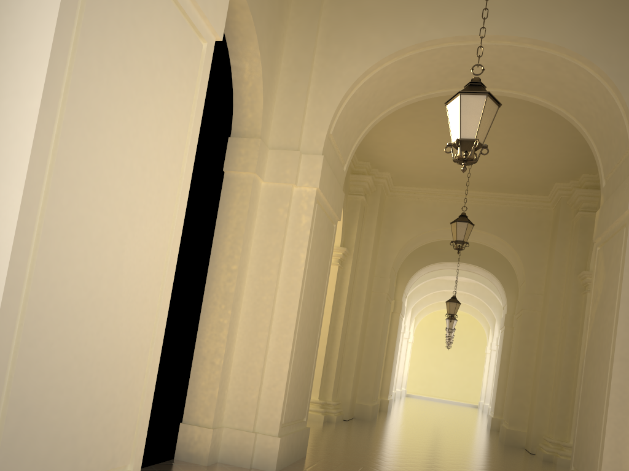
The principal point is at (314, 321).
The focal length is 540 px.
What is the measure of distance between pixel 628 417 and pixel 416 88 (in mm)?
5166

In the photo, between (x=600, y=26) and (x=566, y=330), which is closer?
(x=600, y=26)

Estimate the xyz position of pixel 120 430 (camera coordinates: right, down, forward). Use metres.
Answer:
(-1.20, 0.67, 3.31)

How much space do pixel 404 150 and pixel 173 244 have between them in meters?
10.1

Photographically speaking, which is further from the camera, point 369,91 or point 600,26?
point 369,91

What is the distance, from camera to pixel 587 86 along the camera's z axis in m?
6.61

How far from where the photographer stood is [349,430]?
11.8m

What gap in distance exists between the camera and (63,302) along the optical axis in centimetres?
269

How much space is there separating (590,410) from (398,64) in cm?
500

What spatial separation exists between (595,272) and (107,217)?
20.9ft

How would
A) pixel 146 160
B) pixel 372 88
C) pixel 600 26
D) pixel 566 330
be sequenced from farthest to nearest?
pixel 566 330, pixel 372 88, pixel 600 26, pixel 146 160

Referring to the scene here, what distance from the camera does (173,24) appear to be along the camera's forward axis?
3302 millimetres

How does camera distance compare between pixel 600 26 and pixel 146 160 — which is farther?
pixel 600 26

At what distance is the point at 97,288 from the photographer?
2929mm

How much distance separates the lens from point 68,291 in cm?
271

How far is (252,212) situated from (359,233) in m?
7.52

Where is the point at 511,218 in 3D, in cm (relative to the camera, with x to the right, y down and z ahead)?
(531, -278, 1446)

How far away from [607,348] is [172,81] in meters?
5.33

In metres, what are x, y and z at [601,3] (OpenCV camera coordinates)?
(3.33, -3.69, 6.24)

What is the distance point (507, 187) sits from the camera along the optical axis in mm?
13962

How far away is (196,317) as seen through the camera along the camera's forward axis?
6.49 meters

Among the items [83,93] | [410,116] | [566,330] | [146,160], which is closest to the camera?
[83,93]

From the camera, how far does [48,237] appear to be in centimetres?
254
